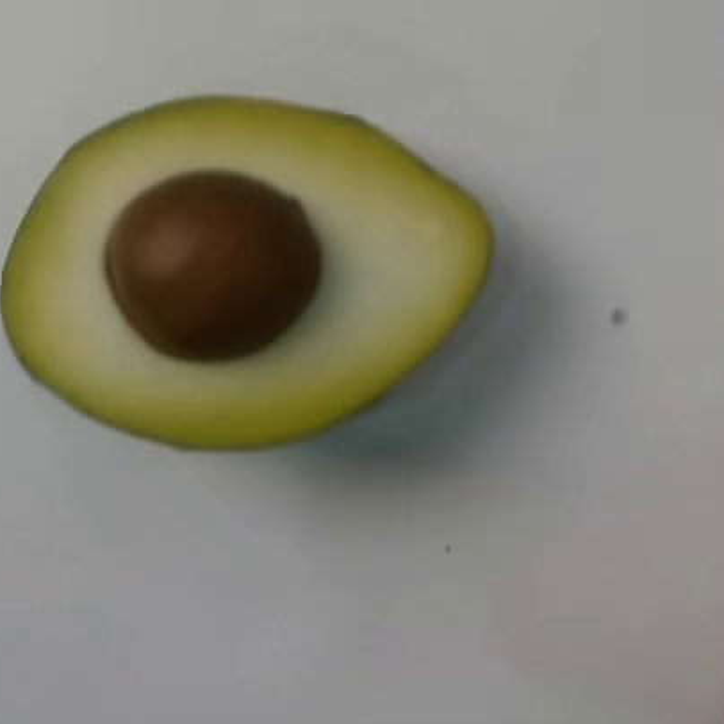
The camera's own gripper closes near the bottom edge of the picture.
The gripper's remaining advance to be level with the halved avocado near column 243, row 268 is 7.7 centimeters.
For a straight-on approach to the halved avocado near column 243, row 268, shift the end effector 0.6 centimeters to the left and 3.2 centimeters up.
